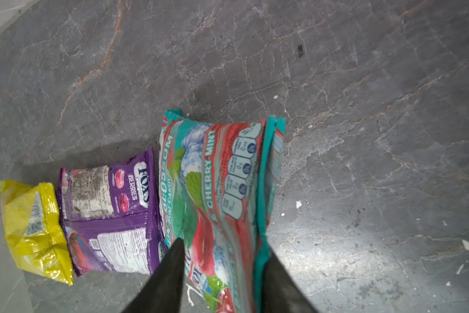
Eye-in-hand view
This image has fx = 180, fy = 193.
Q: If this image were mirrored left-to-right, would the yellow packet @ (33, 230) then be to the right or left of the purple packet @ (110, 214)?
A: right
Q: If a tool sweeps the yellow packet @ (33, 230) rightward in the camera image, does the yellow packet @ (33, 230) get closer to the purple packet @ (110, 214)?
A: yes
